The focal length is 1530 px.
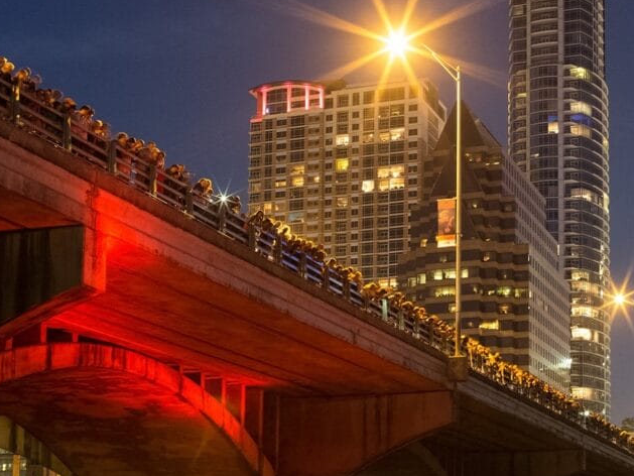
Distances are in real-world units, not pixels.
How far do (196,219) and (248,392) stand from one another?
1976cm

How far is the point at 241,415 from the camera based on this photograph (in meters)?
53.9

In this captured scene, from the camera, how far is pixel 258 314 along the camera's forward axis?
134 feet

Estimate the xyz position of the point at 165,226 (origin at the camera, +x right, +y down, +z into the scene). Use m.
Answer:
(-3.36, -0.26, 34.05)

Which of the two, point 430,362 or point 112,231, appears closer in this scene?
point 112,231

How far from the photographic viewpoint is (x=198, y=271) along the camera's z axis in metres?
35.7

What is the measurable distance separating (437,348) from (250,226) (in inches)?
756

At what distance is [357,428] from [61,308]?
26.7m

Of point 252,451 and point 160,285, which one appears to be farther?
point 252,451

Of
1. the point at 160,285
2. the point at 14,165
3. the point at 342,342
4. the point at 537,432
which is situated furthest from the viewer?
the point at 537,432

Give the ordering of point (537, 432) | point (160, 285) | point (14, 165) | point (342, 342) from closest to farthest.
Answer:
point (14, 165) < point (160, 285) < point (342, 342) < point (537, 432)

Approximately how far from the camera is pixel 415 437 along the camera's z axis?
2218 inches

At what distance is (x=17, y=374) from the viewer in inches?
1471

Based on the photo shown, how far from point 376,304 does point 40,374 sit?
12758 millimetres

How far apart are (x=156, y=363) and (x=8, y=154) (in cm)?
1890

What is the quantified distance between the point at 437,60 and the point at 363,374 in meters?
11.9

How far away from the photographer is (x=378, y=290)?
169 feet

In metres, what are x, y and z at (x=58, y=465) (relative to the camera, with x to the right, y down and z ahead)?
(-10.78, 9.49, 63.92)

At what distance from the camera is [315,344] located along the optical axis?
46.1 metres

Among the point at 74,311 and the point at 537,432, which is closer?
the point at 74,311

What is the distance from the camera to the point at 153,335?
43.1m

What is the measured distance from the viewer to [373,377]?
53.1 meters

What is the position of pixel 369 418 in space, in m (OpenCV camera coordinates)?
(1.93, 6.63, 56.54)
